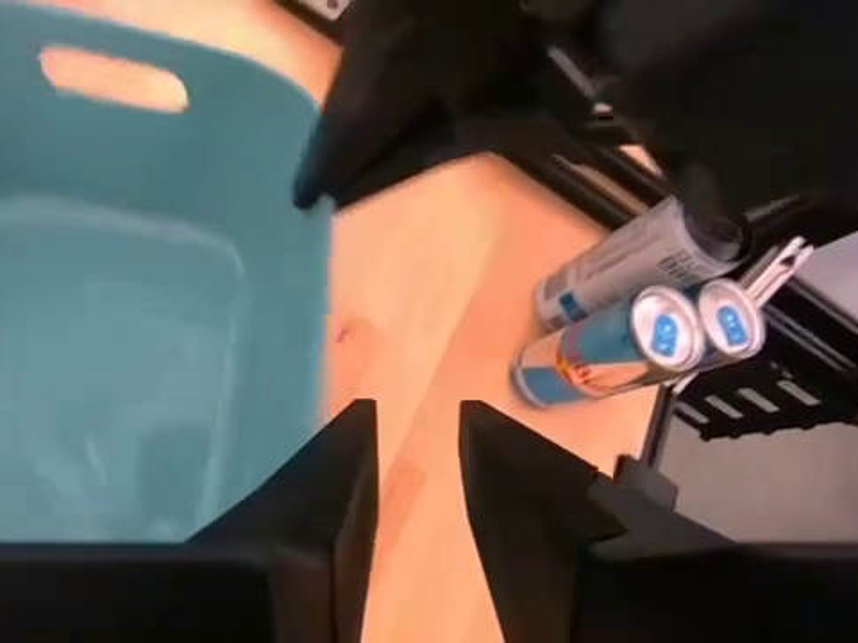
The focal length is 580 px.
> Determine the physical width of the blue-marked silver soda can near (626, 349). Report lengths in inches. Answer in JSON.
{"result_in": 2}
> Let me know the length of the blue-marked silver soda can near (626, 349). Report lengths in inches. Answer in JSON.
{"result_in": 5}
